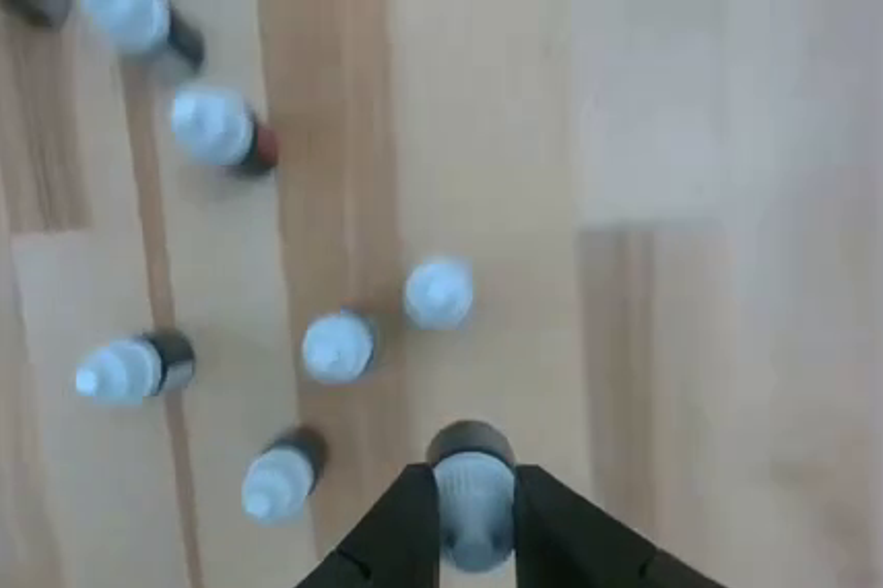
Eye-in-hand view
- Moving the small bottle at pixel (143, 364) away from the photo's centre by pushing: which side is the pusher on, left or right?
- right
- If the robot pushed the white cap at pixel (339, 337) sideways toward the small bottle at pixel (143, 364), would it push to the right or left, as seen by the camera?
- left
